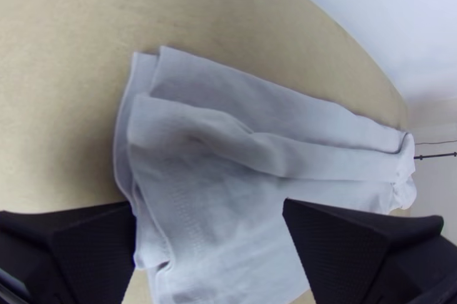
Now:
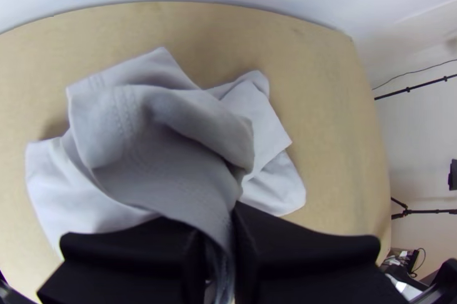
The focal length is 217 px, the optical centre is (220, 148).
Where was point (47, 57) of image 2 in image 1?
[290, 13]
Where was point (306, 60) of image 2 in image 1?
[395, 116]
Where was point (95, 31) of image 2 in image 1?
[321, 23]
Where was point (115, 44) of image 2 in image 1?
[334, 46]
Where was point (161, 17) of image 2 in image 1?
[350, 43]
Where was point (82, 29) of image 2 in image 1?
[312, 13]
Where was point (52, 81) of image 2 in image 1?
[299, 43]
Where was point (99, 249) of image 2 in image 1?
on the gripper
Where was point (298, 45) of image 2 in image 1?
[393, 103]
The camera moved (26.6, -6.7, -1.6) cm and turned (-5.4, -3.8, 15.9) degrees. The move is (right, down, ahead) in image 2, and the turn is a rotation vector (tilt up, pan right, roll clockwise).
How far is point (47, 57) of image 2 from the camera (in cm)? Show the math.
Same point in image 1: (290, 13)
Lens distortion: too large to triangulate
Depth: about 19.3 cm
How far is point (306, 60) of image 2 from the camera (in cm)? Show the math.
Same point in image 1: (395, 116)
Lens distortion: too large to triangulate
Depth: about 39.7 cm
